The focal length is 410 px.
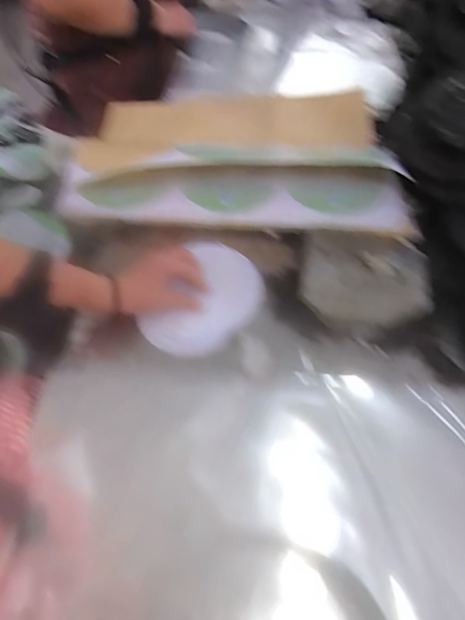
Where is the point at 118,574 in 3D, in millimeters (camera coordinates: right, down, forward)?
(-103, 235, 379)

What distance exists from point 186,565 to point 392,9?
4.476ft

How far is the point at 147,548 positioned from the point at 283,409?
0.602 ft

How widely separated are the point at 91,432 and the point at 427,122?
0.581 m

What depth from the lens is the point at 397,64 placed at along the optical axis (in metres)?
0.901

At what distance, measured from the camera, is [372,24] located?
1.055 metres

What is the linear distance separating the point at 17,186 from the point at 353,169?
78.9cm

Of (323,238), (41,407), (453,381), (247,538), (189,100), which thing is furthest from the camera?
(189,100)

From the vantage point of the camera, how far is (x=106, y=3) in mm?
695

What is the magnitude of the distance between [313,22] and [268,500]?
1146 millimetres

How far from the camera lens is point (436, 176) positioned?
549mm

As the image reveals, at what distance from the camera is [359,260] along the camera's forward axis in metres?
0.535

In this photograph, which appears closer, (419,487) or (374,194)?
(419,487)

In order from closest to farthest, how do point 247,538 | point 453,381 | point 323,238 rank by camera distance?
point 247,538 < point 453,381 < point 323,238

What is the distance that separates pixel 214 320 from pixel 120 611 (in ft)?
0.952

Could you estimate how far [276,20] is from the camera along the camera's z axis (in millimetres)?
1123

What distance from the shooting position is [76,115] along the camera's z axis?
3.009 feet

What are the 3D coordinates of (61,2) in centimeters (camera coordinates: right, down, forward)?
(-30.5, -54.9, 69.0)

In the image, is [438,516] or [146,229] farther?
[146,229]

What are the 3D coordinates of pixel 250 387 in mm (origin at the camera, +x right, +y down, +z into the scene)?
(19, 84, 456)

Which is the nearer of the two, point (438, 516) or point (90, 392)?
point (438, 516)

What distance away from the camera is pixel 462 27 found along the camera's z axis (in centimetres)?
65.7

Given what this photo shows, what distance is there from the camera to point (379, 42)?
100.0cm
